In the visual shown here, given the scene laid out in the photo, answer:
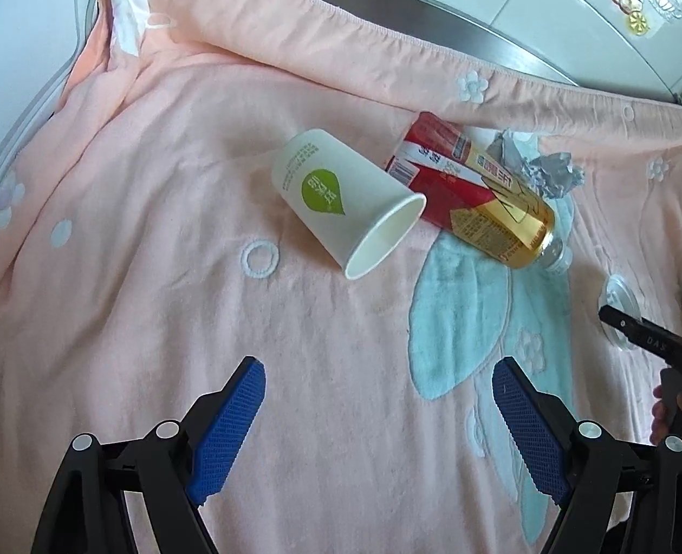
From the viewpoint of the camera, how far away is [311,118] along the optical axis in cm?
27.6

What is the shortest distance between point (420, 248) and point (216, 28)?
0.28 m

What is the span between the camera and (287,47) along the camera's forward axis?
0.26 metres

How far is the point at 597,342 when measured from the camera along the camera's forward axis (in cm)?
27.0

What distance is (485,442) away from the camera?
19.8 centimetres

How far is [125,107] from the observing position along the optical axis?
22.0 cm

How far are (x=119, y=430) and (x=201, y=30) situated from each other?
0.34 m

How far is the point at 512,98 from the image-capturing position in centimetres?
32.1

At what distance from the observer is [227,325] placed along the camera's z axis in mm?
186

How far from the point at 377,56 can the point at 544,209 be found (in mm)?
226

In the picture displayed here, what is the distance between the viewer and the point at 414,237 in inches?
9.97

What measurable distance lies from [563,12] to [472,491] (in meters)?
0.49

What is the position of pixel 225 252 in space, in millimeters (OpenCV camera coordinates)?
(-74, -15, 204)

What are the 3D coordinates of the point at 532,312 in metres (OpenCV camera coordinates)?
(0.167, 0.032, 0.259)

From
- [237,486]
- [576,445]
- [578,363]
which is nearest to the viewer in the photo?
[576,445]

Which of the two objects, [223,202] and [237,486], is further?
[223,202]

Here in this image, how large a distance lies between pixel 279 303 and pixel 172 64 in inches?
10.66

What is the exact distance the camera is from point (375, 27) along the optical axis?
275 millimetres

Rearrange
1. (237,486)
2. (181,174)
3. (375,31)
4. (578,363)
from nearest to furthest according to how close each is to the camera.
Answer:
1. (237,486)
2. (181,174)
3. (578,363)
4. (375,31)

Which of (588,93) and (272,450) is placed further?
(588,93)

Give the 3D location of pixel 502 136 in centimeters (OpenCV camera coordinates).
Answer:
(16.8, -15.1, 30.3)

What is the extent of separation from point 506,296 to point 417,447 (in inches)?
5.87

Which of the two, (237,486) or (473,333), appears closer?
(237,486)
